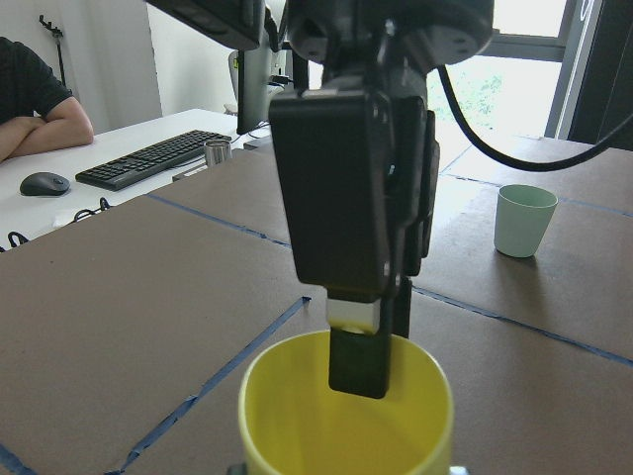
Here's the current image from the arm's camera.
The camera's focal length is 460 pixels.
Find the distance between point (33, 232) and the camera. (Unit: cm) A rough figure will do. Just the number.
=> 88
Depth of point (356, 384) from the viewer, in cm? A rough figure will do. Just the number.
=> 18
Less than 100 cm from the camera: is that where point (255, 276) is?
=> yes
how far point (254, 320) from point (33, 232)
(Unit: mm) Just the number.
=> 605
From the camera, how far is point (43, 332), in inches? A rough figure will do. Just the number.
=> 19
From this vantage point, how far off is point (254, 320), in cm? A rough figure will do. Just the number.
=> 51
